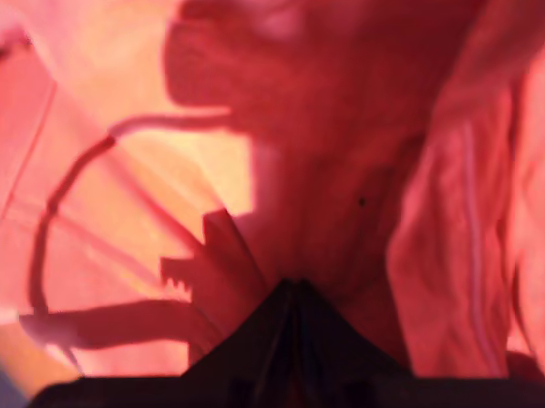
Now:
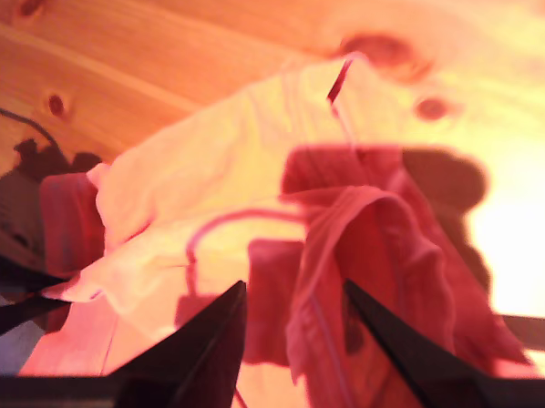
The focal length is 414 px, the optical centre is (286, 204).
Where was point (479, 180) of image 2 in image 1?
out of view
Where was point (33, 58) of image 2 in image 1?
out of view
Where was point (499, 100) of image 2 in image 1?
out of view
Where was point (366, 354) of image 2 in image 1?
on the gripper
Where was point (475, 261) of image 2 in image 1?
out of view
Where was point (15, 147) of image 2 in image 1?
out of view
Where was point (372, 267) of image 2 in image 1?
out of view
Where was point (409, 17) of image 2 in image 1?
out of view
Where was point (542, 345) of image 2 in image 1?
out of view
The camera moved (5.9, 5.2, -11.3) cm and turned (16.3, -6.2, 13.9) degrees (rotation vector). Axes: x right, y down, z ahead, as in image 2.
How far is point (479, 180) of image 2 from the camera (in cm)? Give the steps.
In image 1: out of view, so can't triangulate
Estimated depth ~ 18.9 cm
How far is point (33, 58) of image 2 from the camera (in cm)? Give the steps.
In image 1: out of view, so can't triangulate
Estimated depth ~ 30.0 cm
